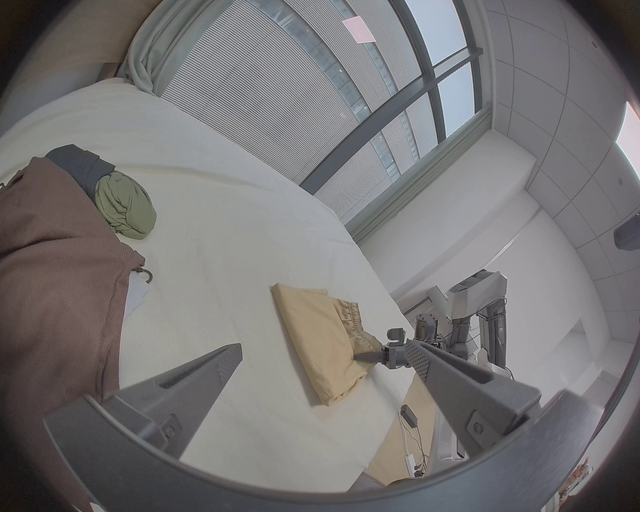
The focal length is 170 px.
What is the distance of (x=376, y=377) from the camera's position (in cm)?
42.8

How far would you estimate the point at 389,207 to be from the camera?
1967 mm

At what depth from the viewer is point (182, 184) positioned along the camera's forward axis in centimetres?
33.6

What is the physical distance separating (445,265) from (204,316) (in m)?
2.860

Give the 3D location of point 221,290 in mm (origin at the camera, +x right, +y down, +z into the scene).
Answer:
(-168, 59, 273)

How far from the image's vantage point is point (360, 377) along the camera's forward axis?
342 mm

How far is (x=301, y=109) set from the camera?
3.321 feet

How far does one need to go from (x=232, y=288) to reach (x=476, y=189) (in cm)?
260.1

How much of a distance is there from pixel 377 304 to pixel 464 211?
1818 mm

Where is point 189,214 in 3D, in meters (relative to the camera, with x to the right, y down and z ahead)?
(-0.273, -0.088, 0.309)

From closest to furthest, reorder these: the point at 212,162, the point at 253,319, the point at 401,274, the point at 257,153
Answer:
the point at 253,319 → the point at 212,162 → the point at 257,153 → the point at 401,274

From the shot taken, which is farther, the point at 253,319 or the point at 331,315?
the point at 331,315

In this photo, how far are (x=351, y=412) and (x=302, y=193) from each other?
4.128 feet

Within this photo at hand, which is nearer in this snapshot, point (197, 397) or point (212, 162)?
point (197, 397)

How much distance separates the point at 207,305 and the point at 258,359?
116 mm

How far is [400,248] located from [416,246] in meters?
0.202

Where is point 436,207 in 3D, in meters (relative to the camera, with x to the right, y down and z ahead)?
(1.435, -0.597, 1.874)

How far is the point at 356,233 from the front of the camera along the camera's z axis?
209.4cm

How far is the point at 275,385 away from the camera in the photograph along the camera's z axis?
22.7 centimetres

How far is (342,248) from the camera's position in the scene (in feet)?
3.391

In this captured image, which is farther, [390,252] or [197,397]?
[390,252]

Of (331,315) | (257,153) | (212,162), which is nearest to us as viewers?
(331,315)

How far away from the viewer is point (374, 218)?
203.0cm
